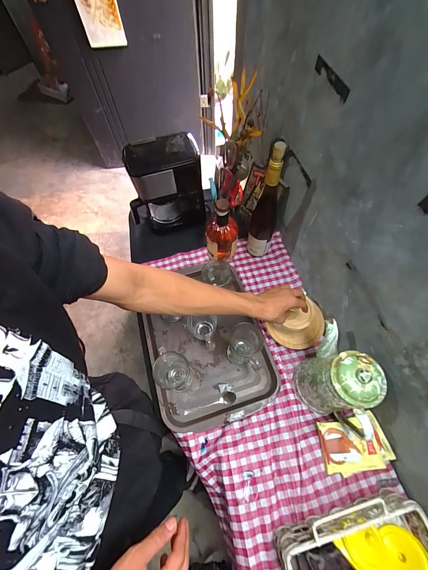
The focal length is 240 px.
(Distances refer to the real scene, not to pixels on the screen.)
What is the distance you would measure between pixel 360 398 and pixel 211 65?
111.0 cm

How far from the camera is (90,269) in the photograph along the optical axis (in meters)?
0.274

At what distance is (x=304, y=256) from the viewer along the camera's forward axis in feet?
2.173

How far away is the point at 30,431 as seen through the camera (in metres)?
0.221

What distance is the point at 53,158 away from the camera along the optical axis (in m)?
1.775

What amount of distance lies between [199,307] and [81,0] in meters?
1.295

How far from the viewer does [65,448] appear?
24.7 centimetres

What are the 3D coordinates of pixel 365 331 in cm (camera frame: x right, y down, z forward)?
(31.5, 9.5, 49.3)

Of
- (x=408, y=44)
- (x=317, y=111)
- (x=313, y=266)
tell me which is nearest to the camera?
(x=408, y=44)

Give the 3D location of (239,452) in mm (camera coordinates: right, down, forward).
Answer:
(55, 362, 513)

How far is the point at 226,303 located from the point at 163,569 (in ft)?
1.124

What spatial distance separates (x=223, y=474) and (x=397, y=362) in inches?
16.06

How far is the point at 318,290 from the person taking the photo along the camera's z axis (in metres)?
0.627

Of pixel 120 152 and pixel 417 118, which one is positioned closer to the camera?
pixel 417 118

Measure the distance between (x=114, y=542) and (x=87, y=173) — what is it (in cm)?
193.5

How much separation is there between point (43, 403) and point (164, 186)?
0.688 meters

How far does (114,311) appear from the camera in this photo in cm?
136.7

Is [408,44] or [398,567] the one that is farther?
[398,567]

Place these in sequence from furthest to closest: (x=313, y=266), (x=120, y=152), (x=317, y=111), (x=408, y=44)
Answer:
1. (x=120, y=152)
2. (x=313, y=266)
3. (x=317, y=111)
4. (x=408, y=44)

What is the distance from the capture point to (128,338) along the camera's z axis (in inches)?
52.42

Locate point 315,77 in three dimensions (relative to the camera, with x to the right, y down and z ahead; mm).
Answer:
(205, -419, 481)

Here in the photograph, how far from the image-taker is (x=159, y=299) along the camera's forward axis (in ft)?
1.201

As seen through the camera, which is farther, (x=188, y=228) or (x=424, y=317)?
(x=188, y=228)
